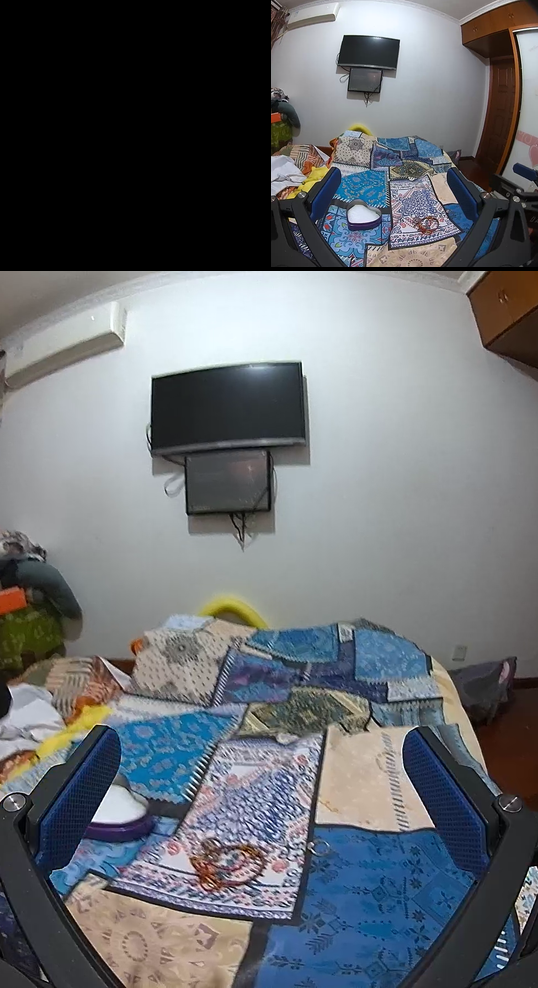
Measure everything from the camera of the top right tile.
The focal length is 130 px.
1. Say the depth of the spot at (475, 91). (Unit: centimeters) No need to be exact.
189
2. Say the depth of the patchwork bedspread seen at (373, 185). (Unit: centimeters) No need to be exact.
44
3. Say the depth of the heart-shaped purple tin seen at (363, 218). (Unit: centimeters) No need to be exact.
27
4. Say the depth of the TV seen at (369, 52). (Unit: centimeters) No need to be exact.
126
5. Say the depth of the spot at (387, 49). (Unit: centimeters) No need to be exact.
131
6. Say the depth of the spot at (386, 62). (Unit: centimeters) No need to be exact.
136
